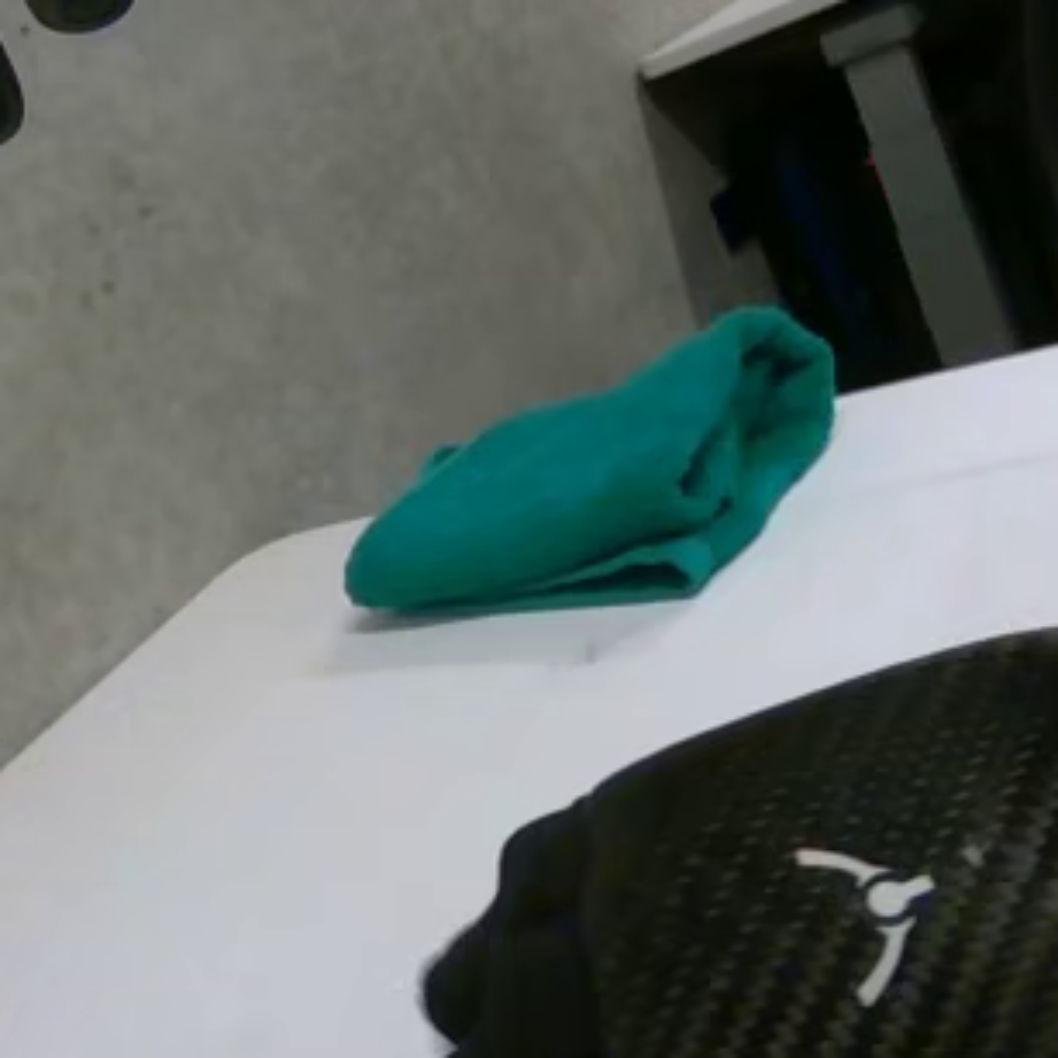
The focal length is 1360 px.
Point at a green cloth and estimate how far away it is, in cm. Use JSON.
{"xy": [594, 491], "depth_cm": 60.9}
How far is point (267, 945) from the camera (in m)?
0.47
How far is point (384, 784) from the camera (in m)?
0.55
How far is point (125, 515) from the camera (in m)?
0.89
